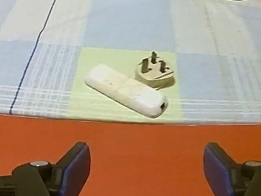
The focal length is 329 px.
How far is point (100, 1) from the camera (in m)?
0.615
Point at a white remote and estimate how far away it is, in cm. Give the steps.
Location: (128, 96)
Opposite edges: (88, 71), (164, 110)
Apparent size = √((164 - 88)² + (110 - 71)²) = 85 px
True size ≈ 11.6 cm
Depth = focal length × true size / apparent size = 329 × 11.6 / 85 = 44.9 cm
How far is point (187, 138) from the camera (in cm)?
39.9
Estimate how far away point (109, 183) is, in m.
0.341
